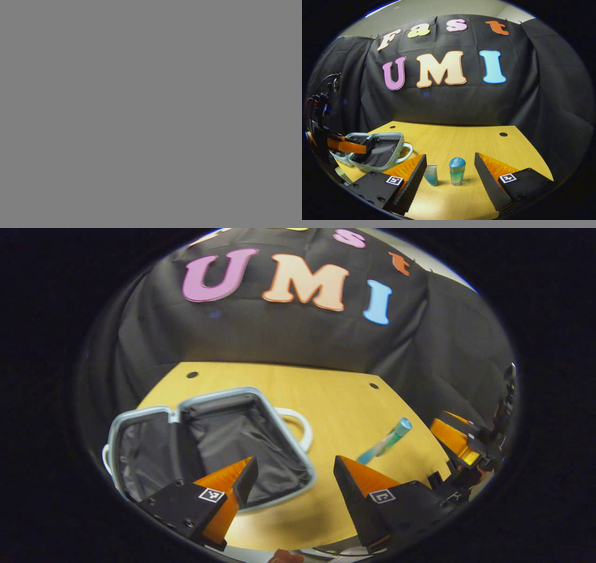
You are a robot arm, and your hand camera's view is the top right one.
Q: Is the spot at (424, 81) more in the foreground than the bottle at pixel (457, 171)? Answer in JSON.
A: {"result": false}
Q: Let me know the depth of the spot at (530, 114). Answer in cm. Answer in JSON.
A: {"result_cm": 66.4}
Q: Which is farther from the spot the photo was taken from, the spot at (443, 130) or the spot at (484, 147)? Answer in JSON.
A: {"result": "spot at (443, 130)"}
Q: Estimate how far from the lens the spot at (457, 51) is. Answer in cm. Answer in JSON.
A: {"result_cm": 66.1}
Q: distance camera the spot at (474, 95)
Answer in cm. Answer in JSON.
A: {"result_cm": 71.2}
Q: So how far away from us is the spot at (470, 78) in this picture? Answer in cm. Answer in JSON.
A: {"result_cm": 68.9}
Q: how far is the spot at (470, 78) from the bottle at pixel (457, 171) in real life
Answer in cm. Answer in JSON.
A: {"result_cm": 67.2}
